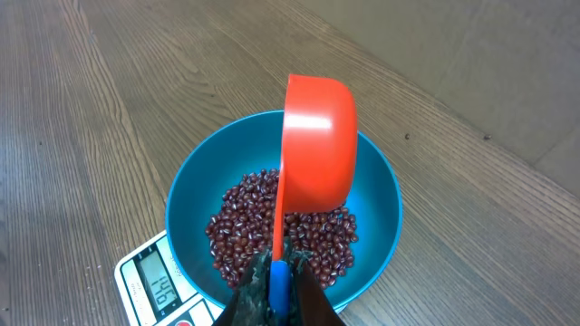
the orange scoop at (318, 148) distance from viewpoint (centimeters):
10.2
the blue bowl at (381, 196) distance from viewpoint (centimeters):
22.8
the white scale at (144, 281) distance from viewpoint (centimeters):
26.3
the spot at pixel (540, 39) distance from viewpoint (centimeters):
27.9
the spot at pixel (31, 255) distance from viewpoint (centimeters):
29.8
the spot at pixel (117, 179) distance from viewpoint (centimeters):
35.0
